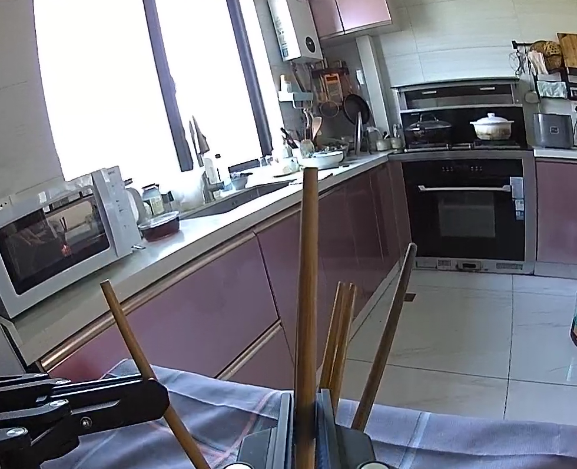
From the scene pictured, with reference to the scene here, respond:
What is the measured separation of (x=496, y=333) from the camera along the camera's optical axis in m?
1.442

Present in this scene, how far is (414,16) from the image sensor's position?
2.189 metres

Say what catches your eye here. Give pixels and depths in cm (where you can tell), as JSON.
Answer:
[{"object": "brown chopstick", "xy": [135, 337]}, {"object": "dark chopstick", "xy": [388, 332]}, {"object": "microwave", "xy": [59, 243], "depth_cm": 74.2}]

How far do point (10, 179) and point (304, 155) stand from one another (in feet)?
5.241

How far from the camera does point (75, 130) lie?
1.232m

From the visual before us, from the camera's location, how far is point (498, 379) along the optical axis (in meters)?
1.162

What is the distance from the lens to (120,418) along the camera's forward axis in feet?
0.372

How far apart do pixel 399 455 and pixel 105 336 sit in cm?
61.4

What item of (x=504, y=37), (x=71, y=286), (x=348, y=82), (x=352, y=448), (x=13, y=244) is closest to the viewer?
(x=352, y=448)

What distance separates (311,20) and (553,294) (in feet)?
7.728

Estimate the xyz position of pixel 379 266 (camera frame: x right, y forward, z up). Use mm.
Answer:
(515, 2008, -173)

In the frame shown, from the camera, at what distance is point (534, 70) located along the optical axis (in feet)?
6.002

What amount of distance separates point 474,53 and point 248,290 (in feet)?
7.454

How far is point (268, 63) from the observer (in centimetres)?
213.1

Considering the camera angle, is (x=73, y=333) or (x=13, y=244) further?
(x=13, y=244)

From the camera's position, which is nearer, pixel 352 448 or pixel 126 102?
pixel 352 448

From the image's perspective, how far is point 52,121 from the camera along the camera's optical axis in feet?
3.736

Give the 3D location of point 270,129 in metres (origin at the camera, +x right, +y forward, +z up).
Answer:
(-0.117, 2.275, 0.685)
